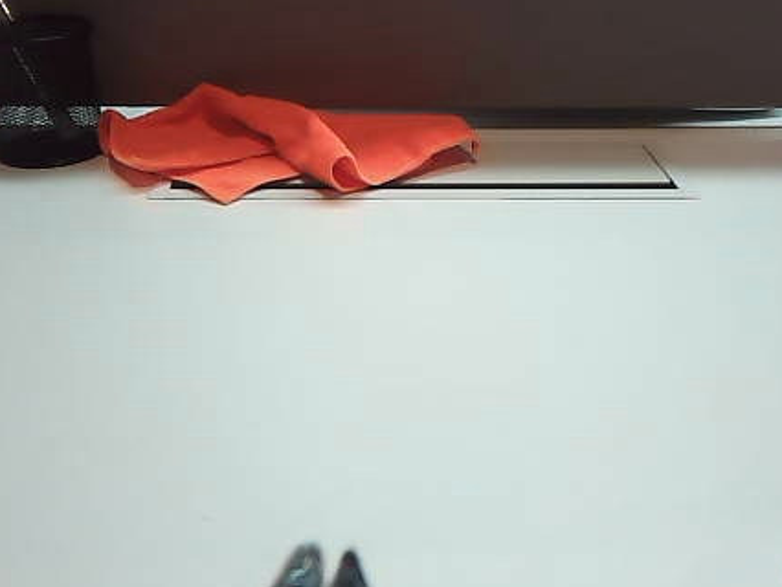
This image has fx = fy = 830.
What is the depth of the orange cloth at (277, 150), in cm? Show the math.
Real size: about 25.7 cm
Edges: (99, 128), (419, 169)
Size in the image = sqrt((419 - 99)^2 + (169 - 128)^2) = 323 px
Depth = focal length * real size / size in the image = 830 * 25.7 / 323 = 66.0 cm
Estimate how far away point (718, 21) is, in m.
0.682
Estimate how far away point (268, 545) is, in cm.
31.1
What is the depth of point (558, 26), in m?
0.682
